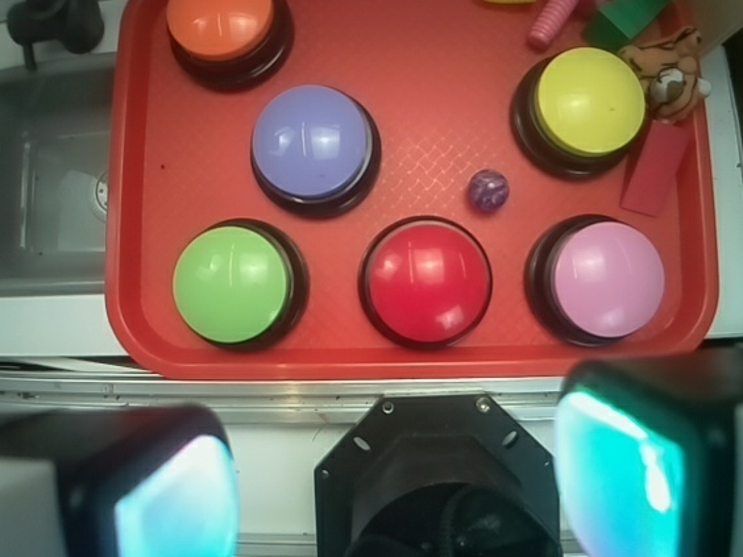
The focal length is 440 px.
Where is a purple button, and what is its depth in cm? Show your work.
Location: (314, 144)
Edges: (252, 145), (372, 145)
Span in pixels = 372 - 252 = 120 px
Real span: about 7.4 cm
Distance from the camera = focal length * real span / span in pixels = 440 * 7.4 / 120 = 27.1 cm
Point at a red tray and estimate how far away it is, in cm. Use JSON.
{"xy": [432, 45], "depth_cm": 30.1}
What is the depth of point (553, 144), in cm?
27.2
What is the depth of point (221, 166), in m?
0.30
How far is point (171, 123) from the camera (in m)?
0.30
